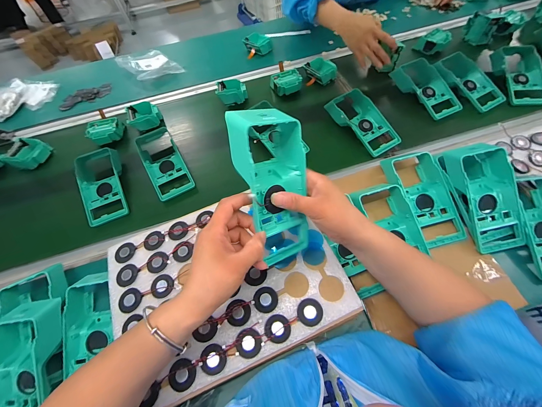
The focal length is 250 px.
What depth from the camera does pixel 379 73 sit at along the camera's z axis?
721mm

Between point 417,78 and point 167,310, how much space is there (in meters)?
0.78

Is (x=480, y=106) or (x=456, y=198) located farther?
(x=480, y=106)

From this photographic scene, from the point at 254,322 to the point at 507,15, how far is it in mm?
1117

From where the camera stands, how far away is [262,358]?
1.031 ft

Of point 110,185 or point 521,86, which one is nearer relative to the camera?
point 110,185

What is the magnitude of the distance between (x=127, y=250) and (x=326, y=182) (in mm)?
334

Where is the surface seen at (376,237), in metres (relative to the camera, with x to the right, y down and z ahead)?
(0.122, 0.039, 0.287)

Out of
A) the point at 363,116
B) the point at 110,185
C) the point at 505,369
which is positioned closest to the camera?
the point at 505,369

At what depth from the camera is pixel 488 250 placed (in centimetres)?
43.2

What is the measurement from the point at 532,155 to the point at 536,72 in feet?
1.04

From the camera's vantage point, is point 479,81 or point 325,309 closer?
point 325,309

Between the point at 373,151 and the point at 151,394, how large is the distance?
1.887 ft

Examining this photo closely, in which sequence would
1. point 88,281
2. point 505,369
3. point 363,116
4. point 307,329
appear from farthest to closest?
point 363,116 > point 88,281 > point 307,329 > point 505,369

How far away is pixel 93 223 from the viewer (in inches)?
21.01

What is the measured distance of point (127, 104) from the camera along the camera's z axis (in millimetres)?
689

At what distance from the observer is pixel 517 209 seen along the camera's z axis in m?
0.43

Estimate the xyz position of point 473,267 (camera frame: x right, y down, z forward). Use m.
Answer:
(0.349, 0.110, 0.428)

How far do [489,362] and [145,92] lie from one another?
0.95 m

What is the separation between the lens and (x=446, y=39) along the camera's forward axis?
73.8 centimetres

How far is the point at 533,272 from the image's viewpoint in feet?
1.38

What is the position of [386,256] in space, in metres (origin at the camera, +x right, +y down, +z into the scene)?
(0.137, 0.062, 0.294)

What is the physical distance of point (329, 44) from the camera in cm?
83.8
